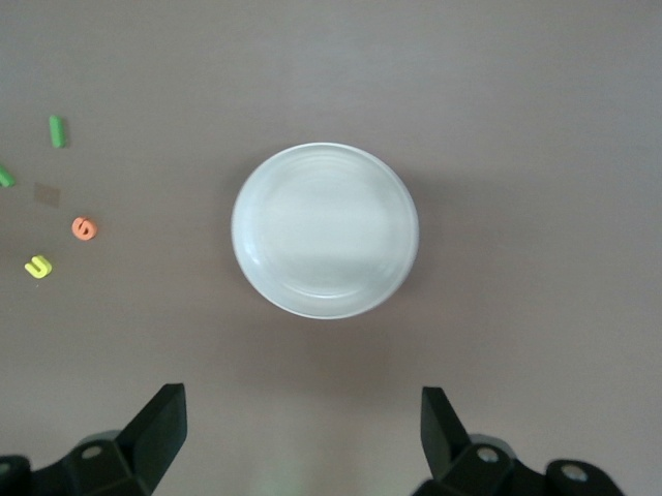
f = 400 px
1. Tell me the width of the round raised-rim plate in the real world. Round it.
20 centimeters
